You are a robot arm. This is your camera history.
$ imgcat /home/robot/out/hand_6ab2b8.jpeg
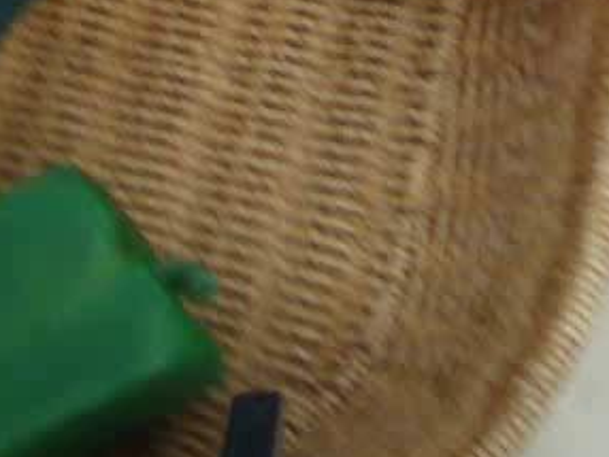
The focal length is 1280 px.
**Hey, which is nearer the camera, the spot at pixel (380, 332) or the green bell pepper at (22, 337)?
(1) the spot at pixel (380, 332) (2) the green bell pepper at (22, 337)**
(2)

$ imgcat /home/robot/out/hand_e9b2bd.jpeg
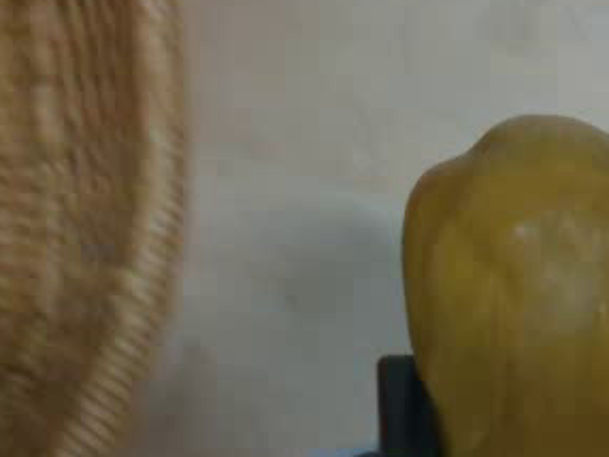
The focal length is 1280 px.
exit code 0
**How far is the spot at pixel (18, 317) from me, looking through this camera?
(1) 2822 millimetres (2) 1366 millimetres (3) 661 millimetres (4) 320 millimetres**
(4)

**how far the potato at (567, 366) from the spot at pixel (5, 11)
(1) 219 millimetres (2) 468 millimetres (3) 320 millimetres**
(1)

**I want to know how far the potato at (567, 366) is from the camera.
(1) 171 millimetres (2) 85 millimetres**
(1)

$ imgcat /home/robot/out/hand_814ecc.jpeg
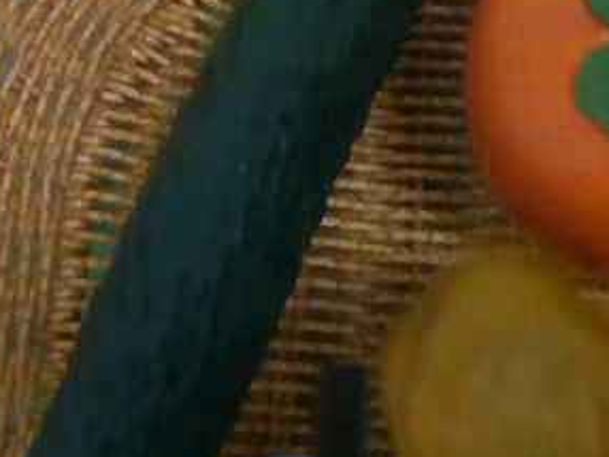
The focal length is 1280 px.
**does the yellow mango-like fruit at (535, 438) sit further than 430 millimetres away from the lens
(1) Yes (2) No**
(2)

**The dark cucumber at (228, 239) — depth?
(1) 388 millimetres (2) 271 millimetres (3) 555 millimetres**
(2)

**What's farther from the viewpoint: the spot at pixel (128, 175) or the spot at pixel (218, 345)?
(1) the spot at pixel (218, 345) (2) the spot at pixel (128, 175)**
(2)

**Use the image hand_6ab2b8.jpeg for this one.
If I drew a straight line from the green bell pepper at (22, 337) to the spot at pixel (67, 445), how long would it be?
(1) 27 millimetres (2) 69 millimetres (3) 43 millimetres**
(1)

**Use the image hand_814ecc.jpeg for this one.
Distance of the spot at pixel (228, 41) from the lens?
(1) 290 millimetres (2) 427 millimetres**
(1)

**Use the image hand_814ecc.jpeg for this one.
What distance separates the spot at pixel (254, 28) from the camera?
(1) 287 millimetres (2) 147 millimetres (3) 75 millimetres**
(1)

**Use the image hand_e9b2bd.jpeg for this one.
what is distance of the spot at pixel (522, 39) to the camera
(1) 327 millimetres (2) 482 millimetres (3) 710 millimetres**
(1)

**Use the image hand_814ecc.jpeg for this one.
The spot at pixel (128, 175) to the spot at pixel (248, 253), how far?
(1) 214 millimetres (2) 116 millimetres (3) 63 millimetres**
(3)

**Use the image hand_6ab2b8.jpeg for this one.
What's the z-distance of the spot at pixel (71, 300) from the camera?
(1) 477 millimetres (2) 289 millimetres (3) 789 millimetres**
(2)

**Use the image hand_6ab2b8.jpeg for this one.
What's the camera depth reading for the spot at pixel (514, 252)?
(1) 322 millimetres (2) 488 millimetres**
(1)

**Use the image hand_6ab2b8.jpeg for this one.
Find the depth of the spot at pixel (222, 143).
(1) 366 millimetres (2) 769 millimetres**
(1)

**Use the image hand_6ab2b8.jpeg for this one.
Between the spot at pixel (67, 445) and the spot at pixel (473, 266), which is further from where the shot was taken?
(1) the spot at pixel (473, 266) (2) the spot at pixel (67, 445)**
(1)

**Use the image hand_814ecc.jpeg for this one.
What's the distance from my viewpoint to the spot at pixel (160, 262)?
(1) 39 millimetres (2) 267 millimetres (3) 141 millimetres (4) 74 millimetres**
(2)

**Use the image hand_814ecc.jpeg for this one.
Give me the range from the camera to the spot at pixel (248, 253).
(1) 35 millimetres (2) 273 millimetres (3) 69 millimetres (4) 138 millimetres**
(2)

